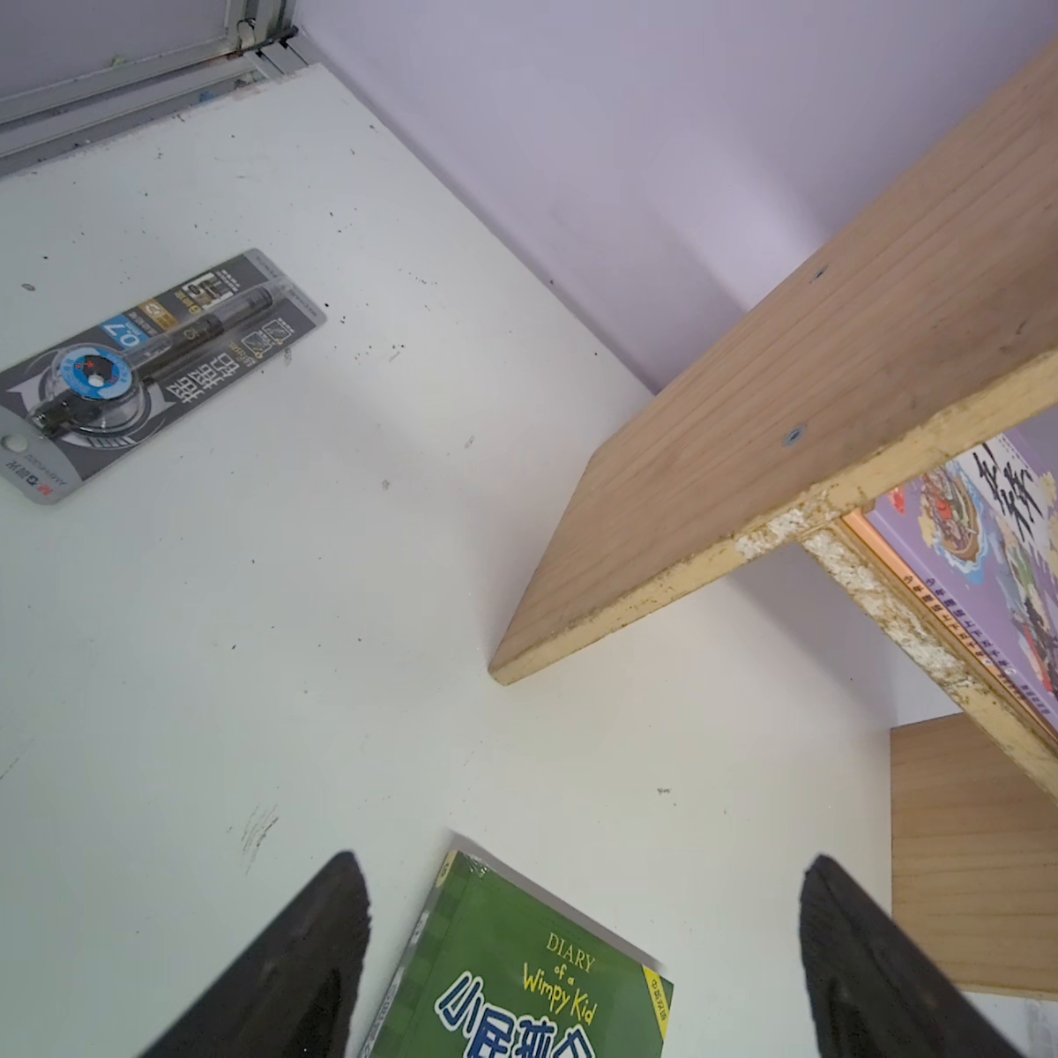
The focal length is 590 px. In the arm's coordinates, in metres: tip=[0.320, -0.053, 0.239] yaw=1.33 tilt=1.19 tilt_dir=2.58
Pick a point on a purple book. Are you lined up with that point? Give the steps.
Purple book: pixel (976, 534)
Spot straight below the gripper: (243, 939)
Gap right in the image ≈ 0.179 m
Gap up in the image ≈ 0.125 m
Image right, in the arm's axes = (cos(yaw), sin(yaw)) = (cos(1.33), sin(1.33)) = (0.238, 0.971)
Image up, in the arm's axes = (-sin(yaw), cos(yaw)) = (-0.971, 0.238)
Move = gap right · image right + gap up · image up = 0.179 · (0.238, 0.971) + 0.125 · (-0.971, 0.238) = (-0.079, 0.204) m
Goal = tip + move = (0.320, -0.053) + (-0.079, 0.204) = (0.241, 0.151) m
Length of the move = √((-0.079)² + 0.204²) = 0.219 m
Lined up (within 0.02 m)? 0.219 ≥ 0.02, so no
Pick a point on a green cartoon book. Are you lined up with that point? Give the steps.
Green cartoon book: pixel (512, 982)
Spot straight below the gripper: (243, 939)
Gap right in the image ≈ 0.120 m
Gap up in the image ≈ -0.013 m
Image right, in the arm's axes = (cos(yaw), sin(yaw)) = (cos(1.33), sin(1.33)) = (0.238, 0.971)
Image up, in the arm's axes = (-sin(yaw), cos(yaw)) = (-0.971, 0.238)
Move = gap right · image right + gap up · image up = 0.120 · (0.238, 0.971) + (-0.013) · (-0.971, 0.238) = (0.041, 0.113) m
Goal = tip + move = (0.320, -0.053) + (0.041, 0.113) = (0.361, 0.060) m
Length of the move = √(0.041² + 0.113²) = 0.120 m
Lined up (within 0.02 m)? 0.120 ≥ 0.02, so no
